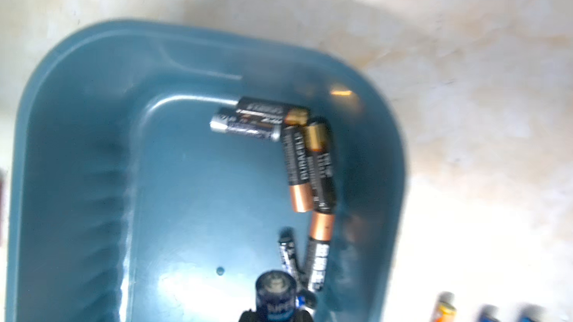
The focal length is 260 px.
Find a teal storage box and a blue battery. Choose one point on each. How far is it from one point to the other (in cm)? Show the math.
Teal storage box: pixel (67, 200), depth ≈ 13.0 cm
Blue battery: pixel (274, 297), depth ≈ 7.8 cm
Offset across the image ≈ 10.4 cm
Depth offset = 13.0 - 7.8 = 5.2 cm
Distance = √(offset across the image² + depth offset²) = √(10.4² + 5.2²) = 11.6 cm
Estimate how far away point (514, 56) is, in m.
0.162
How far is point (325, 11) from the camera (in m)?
0.162
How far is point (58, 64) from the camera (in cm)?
10.5
